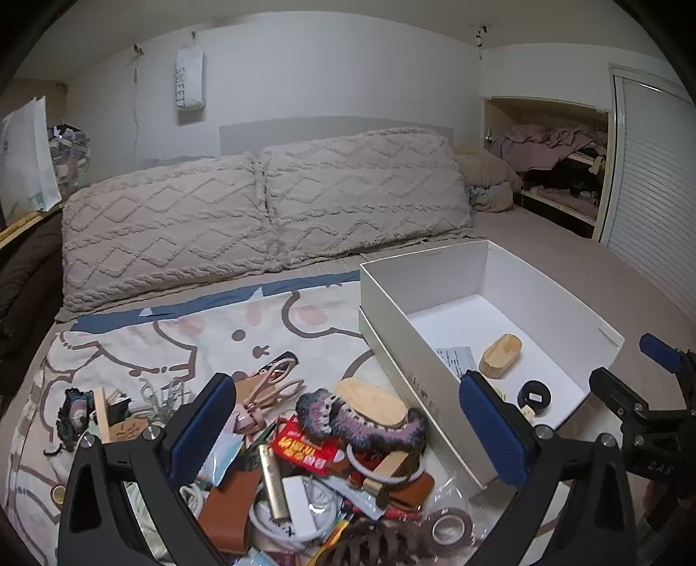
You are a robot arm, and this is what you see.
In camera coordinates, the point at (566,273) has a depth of 0.587 m.
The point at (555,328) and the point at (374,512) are 0.359 m apart.
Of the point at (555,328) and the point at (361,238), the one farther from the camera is the point at (361,238).
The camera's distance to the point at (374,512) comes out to 0.186 m.
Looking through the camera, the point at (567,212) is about 0.867 m away.
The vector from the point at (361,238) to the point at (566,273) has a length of 0.625 m.
